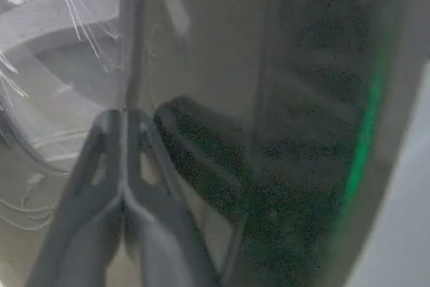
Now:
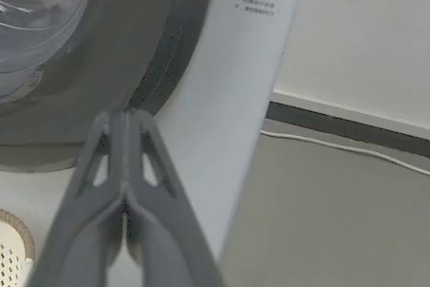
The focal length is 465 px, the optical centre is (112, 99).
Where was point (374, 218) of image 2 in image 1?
out of view
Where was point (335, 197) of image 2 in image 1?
out of view
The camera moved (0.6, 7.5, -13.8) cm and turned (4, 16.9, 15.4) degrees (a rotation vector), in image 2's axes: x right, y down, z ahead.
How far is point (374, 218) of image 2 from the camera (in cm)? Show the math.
Match in image 1: out of view, so can't triangulate
Estimated depth ≈ 77.9 cm
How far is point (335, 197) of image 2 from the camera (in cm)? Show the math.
Match in image 1: out of view, so can't triangulate
Estimated depth ≈ 81.7 cm
